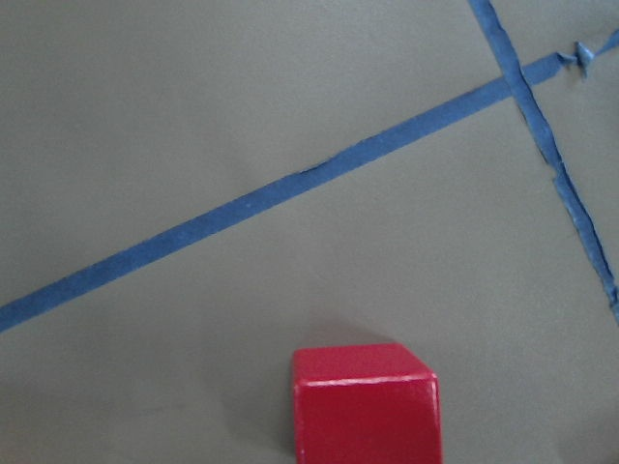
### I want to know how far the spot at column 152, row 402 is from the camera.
About 197 millimetres.

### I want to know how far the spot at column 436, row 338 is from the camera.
About 204 millimetres.

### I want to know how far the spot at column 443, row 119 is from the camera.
About 206 millimetres.

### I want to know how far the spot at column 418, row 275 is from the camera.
About 204 millimetres.

